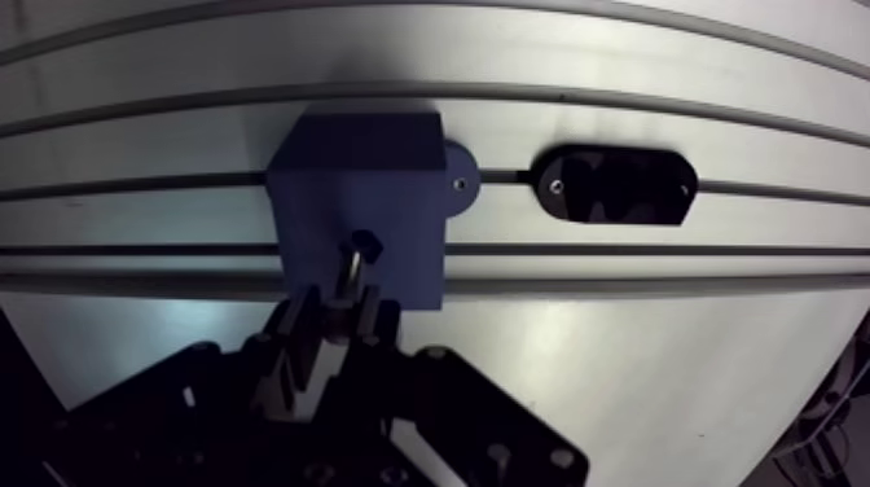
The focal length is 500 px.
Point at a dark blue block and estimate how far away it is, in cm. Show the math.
Pixel: (355, 175)
Edges: (273, 211), (446, 211)
Apparent size = 446 - 273 = 173 px
Physical size ≈ 7.4 cm
Distance from the camera = focal length * physical size / apparent size = 500 * 7.4 / 173 = 21.4 cm
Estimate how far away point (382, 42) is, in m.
0.230
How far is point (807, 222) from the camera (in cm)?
29.5
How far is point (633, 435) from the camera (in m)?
0.417
